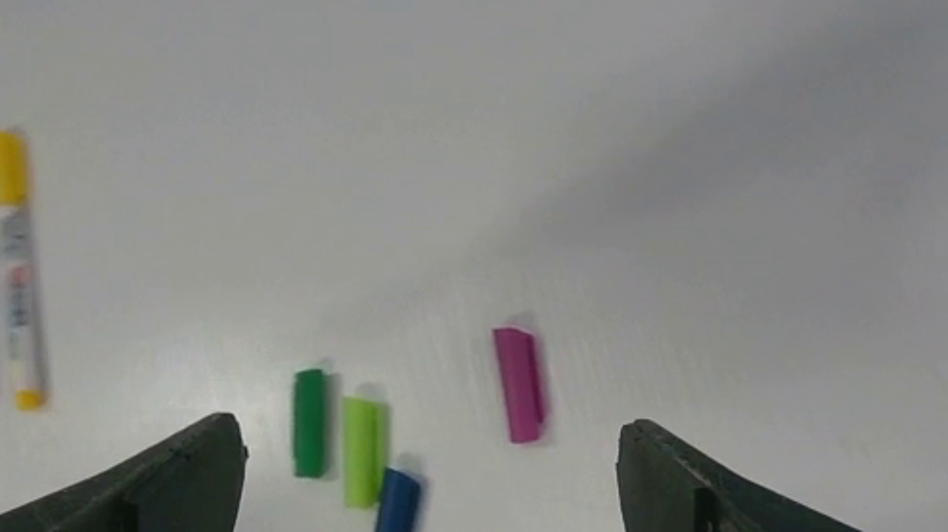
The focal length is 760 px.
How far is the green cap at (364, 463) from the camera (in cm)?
28.4
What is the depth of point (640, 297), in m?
0.266
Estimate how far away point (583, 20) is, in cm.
29.0
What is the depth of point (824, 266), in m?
0.250
